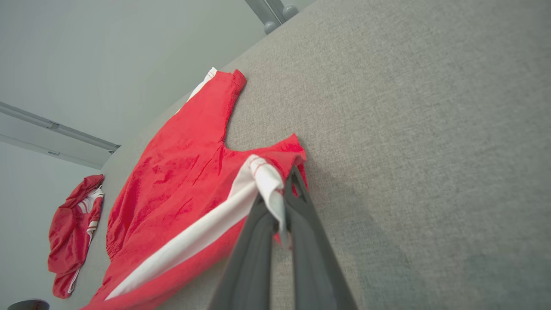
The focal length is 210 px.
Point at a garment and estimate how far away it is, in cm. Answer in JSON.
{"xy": [75, 220], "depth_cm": 44.0}
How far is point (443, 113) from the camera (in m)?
0.140
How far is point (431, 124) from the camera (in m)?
0.142
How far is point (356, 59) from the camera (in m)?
0.198
